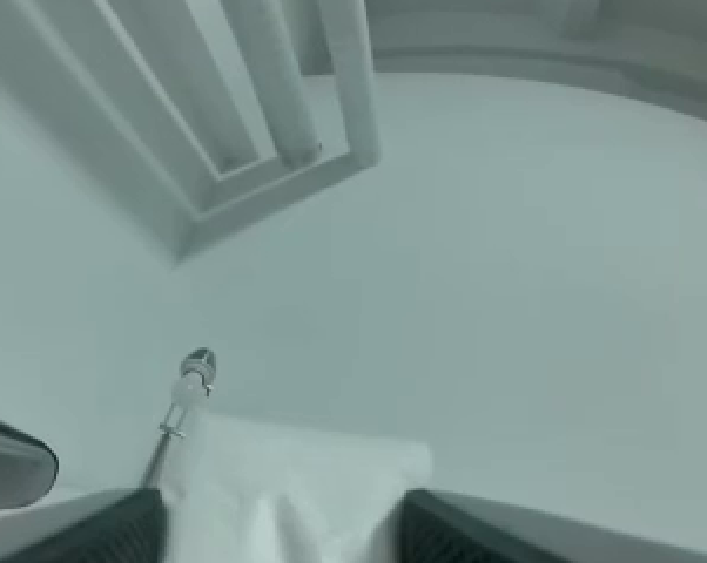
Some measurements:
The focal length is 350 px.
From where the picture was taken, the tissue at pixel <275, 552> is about 7.7 centimeters away.
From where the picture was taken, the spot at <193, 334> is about 84.7 centimeters away.
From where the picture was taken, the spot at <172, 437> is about 58.5 centimeters away.
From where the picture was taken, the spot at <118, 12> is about 65.6 centimeters away.
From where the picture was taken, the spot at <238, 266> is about 94.0 centimeters away.
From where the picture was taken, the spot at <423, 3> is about 174.9 centimeters away.
